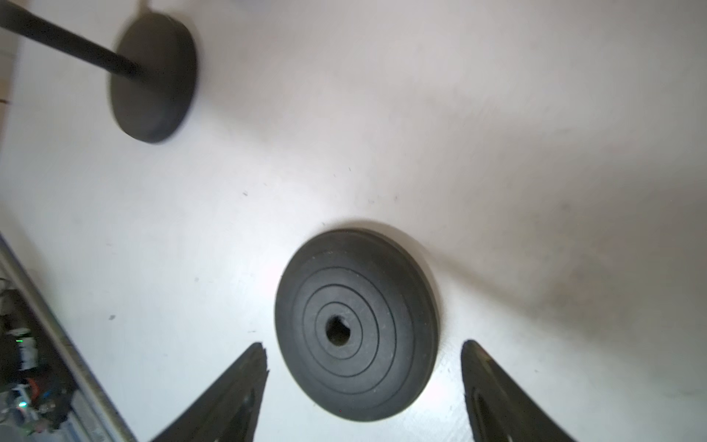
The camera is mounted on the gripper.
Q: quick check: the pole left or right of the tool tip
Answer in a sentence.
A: Pretty sure it's left.
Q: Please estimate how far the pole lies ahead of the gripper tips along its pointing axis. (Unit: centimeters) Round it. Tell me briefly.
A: Approx. 17 cm.
